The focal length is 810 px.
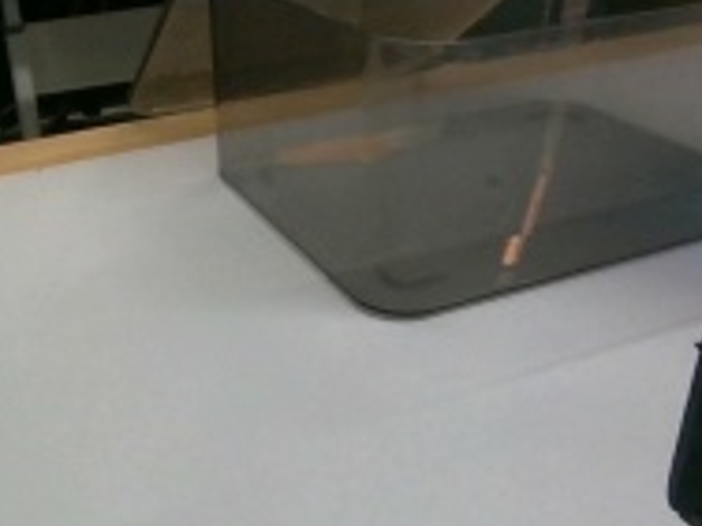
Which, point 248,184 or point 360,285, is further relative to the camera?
point 248,184

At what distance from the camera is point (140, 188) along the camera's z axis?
1.280 ft

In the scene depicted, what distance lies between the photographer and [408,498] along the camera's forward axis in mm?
224

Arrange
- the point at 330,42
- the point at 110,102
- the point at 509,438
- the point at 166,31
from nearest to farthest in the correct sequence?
the point at 509,438, the point at 330,42, the point at 166,31, the point at 110,102

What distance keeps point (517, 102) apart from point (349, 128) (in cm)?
5.3

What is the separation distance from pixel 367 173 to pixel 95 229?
5.54 inches

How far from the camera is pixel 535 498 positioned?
0.228 m

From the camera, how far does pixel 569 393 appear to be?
27.0 centimetres

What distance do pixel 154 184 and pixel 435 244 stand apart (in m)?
0.166

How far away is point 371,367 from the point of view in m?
0.275

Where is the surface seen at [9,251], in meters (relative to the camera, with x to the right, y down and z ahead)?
(-0.146, -0.005, 0.331)

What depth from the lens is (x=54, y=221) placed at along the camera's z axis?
35.5cm

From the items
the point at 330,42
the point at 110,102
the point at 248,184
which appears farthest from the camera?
the point at 110,102

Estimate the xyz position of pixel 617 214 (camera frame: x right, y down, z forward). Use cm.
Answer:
(9.7, -1.7, 32.7)

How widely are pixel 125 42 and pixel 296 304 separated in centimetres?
158.7

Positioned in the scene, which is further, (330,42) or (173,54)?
(173,54)

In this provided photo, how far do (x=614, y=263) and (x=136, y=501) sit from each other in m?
0.213

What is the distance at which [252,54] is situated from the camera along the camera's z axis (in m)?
0.338

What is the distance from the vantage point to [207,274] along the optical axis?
0.322 meters

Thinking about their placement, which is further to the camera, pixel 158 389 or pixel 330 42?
pixel 330 42

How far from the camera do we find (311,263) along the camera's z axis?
33.4cm

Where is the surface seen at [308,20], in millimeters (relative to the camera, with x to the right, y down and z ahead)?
(-16, -84, 290)

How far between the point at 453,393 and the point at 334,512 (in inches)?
2.60
